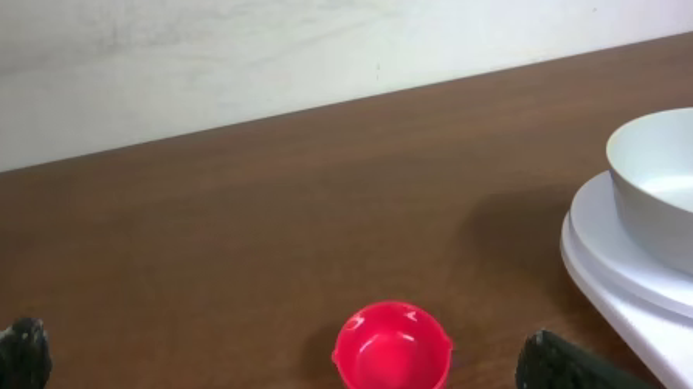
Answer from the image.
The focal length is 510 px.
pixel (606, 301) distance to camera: 11.5 inches
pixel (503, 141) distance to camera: 19.0 inches
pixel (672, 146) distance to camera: 13.0 inches
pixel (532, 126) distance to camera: 19.6 inches
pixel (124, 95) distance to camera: 22.6 inches
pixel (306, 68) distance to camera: 23.5 inches
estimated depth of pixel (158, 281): 14.7 inches
